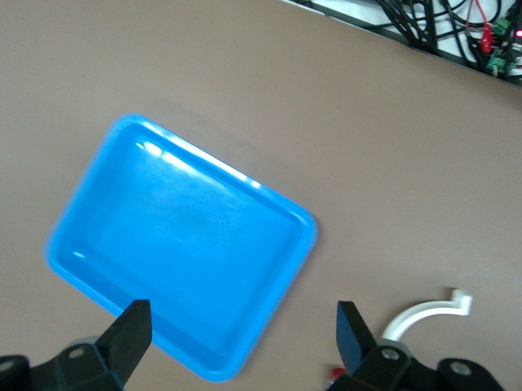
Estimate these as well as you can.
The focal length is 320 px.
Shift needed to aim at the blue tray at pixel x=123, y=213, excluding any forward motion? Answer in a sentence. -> Jog 202mm to the left and 14mm up.
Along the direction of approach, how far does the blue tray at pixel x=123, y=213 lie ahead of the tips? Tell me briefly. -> 314mm more.
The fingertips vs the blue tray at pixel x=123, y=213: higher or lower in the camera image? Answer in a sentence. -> In the camera image, the fingertips appear lower than the blue tray at pixel x=123, y=213.
